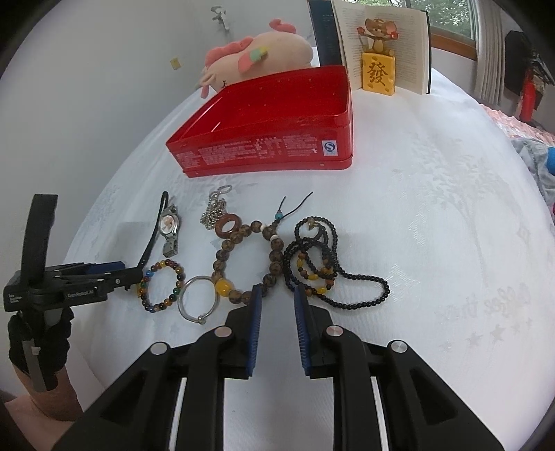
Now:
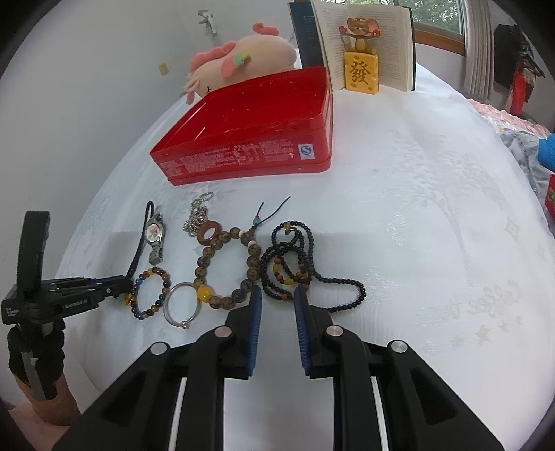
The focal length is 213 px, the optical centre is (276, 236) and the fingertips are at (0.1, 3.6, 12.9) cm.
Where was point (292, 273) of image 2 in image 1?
[316, 268]
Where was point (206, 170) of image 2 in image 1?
[225, 162]
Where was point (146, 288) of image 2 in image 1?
[158, 280]
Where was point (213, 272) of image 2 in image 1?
[233, 265]
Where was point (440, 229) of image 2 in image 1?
[458, 230]
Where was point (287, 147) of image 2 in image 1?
[311, 142]
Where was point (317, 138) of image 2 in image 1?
[342, 135]
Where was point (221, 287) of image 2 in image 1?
[242, 282]
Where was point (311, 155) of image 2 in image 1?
[334, 151]
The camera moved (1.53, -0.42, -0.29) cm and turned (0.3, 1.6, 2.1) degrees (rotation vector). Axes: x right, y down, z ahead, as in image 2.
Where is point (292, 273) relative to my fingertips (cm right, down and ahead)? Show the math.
Match in image 1: (316, 268)
Lens distortion: small
Corrected for the turn = (316, 268) rotated by (-0.3, -1.6, -2.1) degrees = (311, 268)
Shift in x = 311 − 292 = 19 px
Pixels from centre = 311 − 276 = 35 px
Depth = (focal length × move right − pixels from centre × move ahead) ÷ shift = (213 × 1.53 − 35 × (-0.29)) ÷ 19 = (325.89 − (-10.15)) ÷ 19 = 336.04 ÷ 19 = 17.7 cm
Right of the camera = (x − centre x) × depth ÷ focal length = (292 − 276) × 17.7 ÷ 213 = 1.3 cm
Down from the camera = (y − centre y) × depth ÷ focal length = (273 − 236) × 17.7 ÷ 213 = 3.1 cm
From the fingertips = (right, down, depth) − fingertips = (1.3, 3.1, 17.7) − (0.1, 3.6, 12.9) = (1.2, -0.5, 4.8) cm
Would closing now pinch that exact spot? no
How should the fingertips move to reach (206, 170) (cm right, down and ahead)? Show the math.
Match in image 1: (225, 162)
Lens distortion: too large to triangulate
Depth by eye ≈ 25.9 cm
Right of the camera ≈ -9.2 cm
Down from the camera ≈ -8.7 cm
From the fingertips = (right, down, depth) − fingertips = (-9.2, -8.7, 25.9) − (0.1, 3.6, 12.9) = (-9.3, -12.3, 13.0) cm
Would closing now pinch that exact spot? no
